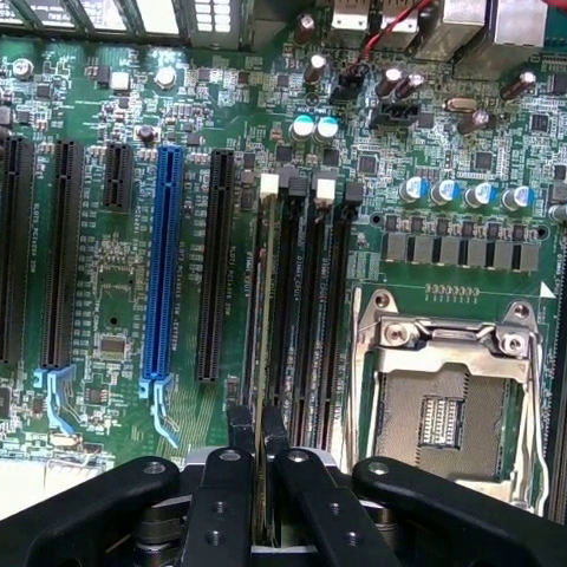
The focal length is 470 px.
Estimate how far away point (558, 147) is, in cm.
18.2
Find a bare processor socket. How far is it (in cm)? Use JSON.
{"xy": [442, 414], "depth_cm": 18.4}
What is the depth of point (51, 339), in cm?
18.0
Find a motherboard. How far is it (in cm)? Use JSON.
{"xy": [112, 307], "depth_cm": 18.9}
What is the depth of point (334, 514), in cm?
8.3
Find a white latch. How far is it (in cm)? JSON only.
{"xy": [267, 182], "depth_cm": 16.5}
